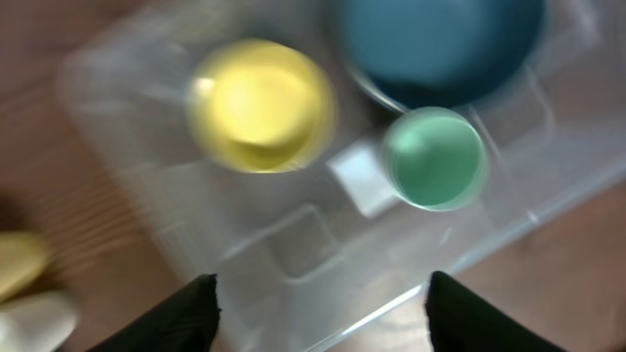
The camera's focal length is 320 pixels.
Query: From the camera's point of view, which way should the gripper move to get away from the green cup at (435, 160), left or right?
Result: left
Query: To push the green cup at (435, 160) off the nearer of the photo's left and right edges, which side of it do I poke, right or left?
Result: left
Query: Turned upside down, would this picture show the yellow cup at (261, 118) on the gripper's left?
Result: no
